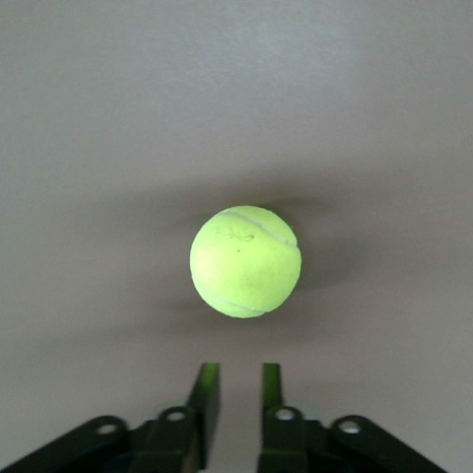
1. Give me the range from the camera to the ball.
Approximately 201 millimetres.
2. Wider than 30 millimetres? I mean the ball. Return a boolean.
True
